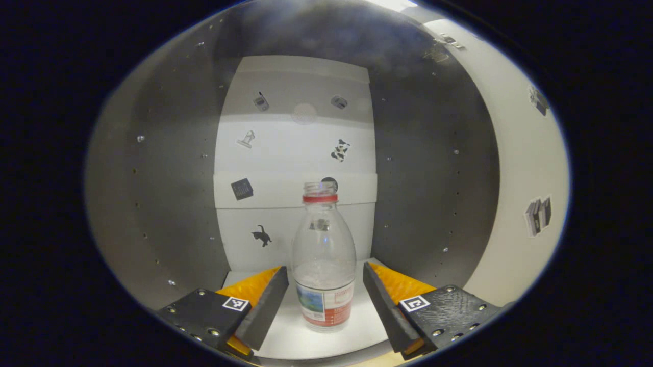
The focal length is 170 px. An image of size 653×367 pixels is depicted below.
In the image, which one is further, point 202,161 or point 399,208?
point 399,208

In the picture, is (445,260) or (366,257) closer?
(445,260)

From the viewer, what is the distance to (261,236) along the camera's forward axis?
1.008ft

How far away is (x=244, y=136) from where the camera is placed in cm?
28.6

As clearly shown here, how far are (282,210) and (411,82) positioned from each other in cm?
38.8

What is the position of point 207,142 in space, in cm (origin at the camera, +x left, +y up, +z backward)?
(21.1, 8.9, -22.7)

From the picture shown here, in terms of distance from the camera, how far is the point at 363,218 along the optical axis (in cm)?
37.6

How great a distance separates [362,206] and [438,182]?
198 millimetres

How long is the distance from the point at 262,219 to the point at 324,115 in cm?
28.6

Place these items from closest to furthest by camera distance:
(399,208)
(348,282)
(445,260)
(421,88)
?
1. (348,282)
2. (445,260)
3. (421,88)
4. (399,208)

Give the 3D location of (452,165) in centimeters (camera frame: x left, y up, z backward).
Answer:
(-17.9, 3.3, -17.6)

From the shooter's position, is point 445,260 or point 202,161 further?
point 202,161

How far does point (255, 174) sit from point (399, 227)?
1.022ft

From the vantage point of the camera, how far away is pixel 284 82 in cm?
30.1

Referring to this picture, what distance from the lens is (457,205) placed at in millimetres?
169

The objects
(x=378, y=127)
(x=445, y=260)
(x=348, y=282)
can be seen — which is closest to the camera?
(x=348, y=282)

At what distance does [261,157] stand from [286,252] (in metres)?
0.23

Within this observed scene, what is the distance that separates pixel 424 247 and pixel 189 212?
1.238 feet

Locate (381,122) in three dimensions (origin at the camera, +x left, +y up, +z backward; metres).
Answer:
(-0.132, 0.171, -0.336)

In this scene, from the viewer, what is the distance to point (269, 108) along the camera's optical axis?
29.8 cm

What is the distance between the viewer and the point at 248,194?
295 mm

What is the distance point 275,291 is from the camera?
10.3 centimetres

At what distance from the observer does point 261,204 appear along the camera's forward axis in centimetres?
30.4
